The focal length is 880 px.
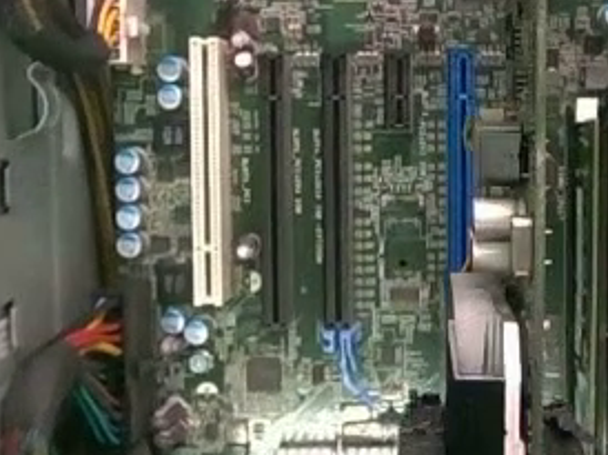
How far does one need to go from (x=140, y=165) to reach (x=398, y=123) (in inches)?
3.39

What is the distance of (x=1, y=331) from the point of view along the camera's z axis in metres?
0.251

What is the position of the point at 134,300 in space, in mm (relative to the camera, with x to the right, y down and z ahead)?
(-52, 23, 292)

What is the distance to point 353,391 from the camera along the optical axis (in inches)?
11.83

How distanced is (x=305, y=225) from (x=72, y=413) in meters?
0.090

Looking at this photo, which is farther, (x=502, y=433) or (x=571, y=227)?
(x=571, y=227)

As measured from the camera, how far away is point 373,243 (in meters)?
0.295

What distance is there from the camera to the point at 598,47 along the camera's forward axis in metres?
0.276

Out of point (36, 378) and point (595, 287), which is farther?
point (595, 287)

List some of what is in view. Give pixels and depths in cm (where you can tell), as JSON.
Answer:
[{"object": "gpu", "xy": [482, 376]}, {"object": "motherboard", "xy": [384, 220], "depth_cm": 29.4}]

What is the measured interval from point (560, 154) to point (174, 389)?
15.2 cm

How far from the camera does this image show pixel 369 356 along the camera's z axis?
29.9 centimetres

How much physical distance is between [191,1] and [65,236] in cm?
8.6

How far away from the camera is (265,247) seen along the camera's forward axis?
0.956ft

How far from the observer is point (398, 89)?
280 millimetres

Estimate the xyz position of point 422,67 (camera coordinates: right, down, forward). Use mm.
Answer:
(40, -53, 286)

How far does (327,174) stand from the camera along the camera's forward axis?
11.41 inches

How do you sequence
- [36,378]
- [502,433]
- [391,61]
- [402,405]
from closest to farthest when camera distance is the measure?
[502,433] → [36,378] → [391,61] → [402,405]
